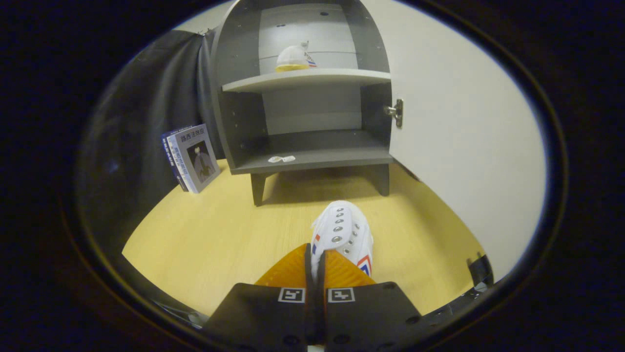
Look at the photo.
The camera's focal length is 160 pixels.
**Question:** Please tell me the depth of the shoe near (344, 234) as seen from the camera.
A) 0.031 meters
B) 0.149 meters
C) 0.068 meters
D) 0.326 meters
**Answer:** B

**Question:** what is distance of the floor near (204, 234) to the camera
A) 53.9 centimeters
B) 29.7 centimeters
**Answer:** B

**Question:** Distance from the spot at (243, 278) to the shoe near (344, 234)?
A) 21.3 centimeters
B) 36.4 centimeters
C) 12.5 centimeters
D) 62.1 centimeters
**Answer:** A

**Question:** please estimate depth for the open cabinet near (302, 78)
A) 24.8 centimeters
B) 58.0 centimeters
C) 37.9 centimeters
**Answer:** A

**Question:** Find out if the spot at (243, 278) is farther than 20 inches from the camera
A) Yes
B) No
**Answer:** B

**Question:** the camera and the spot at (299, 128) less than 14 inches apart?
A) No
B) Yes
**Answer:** A

